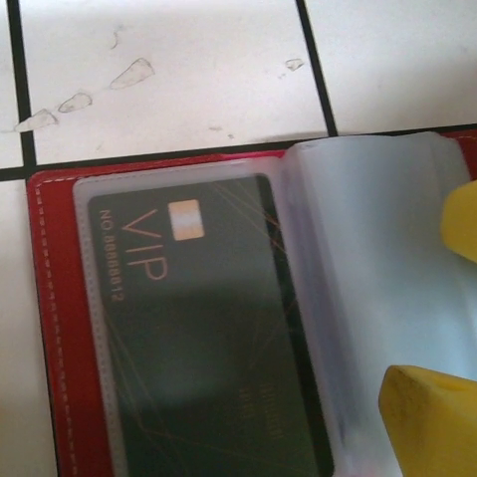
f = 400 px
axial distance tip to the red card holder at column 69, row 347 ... 13 mm
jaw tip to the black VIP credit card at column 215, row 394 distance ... 18 mm
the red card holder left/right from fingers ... left 32 mm
